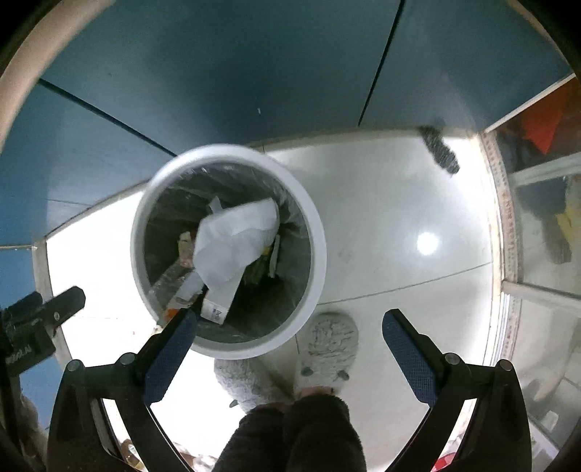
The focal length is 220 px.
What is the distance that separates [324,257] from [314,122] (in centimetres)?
26.7

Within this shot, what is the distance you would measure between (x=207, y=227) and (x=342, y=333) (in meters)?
0.376

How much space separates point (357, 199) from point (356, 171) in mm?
65

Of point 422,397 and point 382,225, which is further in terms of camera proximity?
point 382,225

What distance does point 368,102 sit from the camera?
29.0 centimetres

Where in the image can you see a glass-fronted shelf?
(545, 218)

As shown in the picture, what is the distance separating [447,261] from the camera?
1.523 ft

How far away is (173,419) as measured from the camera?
0.563 metres

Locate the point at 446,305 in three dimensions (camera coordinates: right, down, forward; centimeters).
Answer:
(41.2, 15.4, 46.8)

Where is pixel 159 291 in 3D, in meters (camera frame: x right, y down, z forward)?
(-0.181, 0.062, 0.276)

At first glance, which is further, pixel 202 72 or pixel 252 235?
pixel 252 235

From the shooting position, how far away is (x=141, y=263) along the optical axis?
0.262 m

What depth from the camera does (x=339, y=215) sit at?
486 millimetres

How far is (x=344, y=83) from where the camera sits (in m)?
0.238

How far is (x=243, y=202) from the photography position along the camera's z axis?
1.229ft

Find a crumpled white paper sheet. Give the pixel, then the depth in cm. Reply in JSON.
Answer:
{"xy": [236, 240], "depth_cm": 31.2}

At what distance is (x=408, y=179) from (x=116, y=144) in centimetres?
59.8

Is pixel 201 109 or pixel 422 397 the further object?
pixel 201 109

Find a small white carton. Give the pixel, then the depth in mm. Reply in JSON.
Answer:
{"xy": [218, 305], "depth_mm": 281}

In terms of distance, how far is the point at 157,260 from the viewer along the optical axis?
0.940 ft
